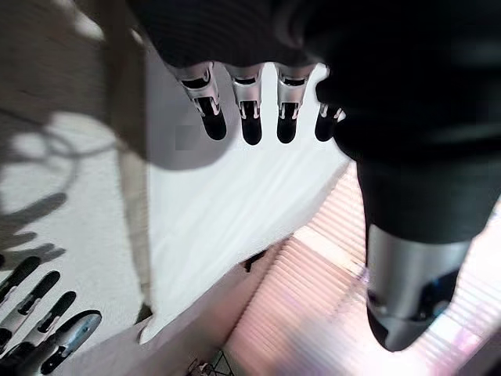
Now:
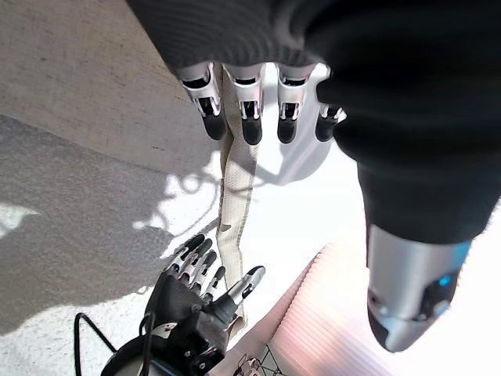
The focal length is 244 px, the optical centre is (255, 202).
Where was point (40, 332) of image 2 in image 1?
out of view
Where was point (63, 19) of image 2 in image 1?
out of view
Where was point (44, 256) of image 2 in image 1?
out of view
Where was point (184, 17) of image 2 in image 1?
on the gripper
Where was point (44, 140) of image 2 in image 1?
out of view
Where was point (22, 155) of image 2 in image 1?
out of view
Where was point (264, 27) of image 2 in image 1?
on the gripper
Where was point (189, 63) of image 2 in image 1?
on the gripper
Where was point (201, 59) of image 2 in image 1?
on the gripper
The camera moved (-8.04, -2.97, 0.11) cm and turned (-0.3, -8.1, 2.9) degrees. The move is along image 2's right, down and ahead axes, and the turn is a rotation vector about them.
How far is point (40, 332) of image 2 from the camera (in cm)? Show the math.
Match in image 1: out of view, so can't triangulate
Estimated depth ≈ 29.5 cm
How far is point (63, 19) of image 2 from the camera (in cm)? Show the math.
Match in image 1: out of view, so can't triangulate
Estimated depth ≈ 18.7 cm
